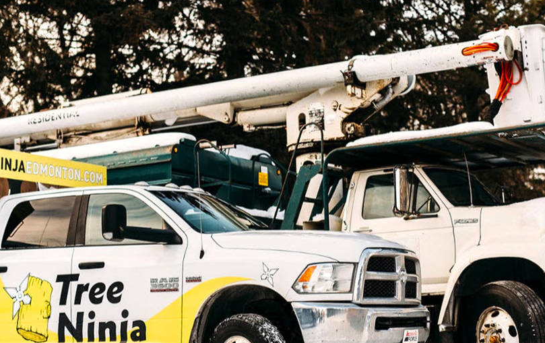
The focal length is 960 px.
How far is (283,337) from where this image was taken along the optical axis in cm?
828

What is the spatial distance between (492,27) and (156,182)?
40.5ft

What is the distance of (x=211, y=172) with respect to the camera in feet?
44.3

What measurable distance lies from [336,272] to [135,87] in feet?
55.9

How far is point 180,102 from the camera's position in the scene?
14232 mm

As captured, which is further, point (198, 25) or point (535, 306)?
point (198, 25)

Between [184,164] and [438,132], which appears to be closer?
[438,132]

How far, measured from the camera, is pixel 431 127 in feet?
77.0

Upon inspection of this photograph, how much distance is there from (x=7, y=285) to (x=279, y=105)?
561cm

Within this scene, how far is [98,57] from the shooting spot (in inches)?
925

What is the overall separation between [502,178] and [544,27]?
12.5 m

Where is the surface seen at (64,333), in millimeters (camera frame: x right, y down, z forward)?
(-1897, 1479, 8798)

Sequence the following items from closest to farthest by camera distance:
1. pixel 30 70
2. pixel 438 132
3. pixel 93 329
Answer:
pixel 93 329 → pixel 438 132 → pixel 30 70

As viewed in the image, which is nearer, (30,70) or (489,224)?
(489,224)

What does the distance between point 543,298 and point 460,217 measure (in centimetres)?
120

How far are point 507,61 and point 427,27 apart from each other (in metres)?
13.7

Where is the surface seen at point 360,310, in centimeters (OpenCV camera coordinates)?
(71, 111, 777)

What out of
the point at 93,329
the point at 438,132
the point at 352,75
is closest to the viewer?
the point at 93,329

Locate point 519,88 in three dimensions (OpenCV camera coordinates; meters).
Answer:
(2.82, -0.95, 11.00)

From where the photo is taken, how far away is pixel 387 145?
10667 millimetres

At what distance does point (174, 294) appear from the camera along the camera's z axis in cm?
835

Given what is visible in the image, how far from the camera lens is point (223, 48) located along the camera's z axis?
75.5 ft

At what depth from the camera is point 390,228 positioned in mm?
10798
